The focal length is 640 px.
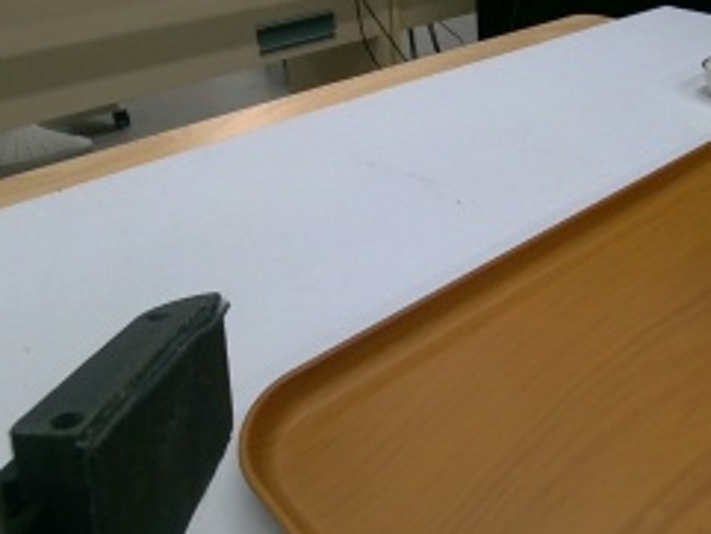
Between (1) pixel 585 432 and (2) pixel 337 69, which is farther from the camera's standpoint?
(2) pixel 337 69

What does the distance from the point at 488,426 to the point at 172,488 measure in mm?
144

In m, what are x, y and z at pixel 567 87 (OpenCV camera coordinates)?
(0.159, -0.134, 0.469)

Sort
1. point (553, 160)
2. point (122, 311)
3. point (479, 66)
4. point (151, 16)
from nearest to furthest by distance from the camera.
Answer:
point (122, 311)
point (553, 160)
point (479, 66)
point (151, 16)

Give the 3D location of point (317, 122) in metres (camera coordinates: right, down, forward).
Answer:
(-0.025, -0.098, 0.444)

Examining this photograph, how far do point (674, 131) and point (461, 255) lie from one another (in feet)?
0.645

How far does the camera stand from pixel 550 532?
0.172 meters

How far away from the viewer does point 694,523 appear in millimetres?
168

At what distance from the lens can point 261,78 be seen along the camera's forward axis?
2363mm

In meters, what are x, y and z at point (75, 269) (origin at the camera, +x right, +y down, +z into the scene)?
(-0.131, 0.002, 0.316)

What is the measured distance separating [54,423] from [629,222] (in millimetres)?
287

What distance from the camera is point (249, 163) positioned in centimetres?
39.7

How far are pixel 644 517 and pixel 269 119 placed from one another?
41.3cm

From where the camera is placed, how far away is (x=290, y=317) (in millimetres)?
270

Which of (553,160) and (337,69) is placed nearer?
(553,160)

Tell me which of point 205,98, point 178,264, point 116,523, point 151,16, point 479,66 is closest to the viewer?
point 116,523

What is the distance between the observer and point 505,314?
0.826 feet

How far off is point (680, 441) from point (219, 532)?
14.3 cm

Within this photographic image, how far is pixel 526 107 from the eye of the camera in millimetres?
439

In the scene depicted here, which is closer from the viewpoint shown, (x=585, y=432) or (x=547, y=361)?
(x=585, y=432)

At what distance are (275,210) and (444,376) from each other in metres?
0.155

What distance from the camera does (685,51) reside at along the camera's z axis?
20.38 inches

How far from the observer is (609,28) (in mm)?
587
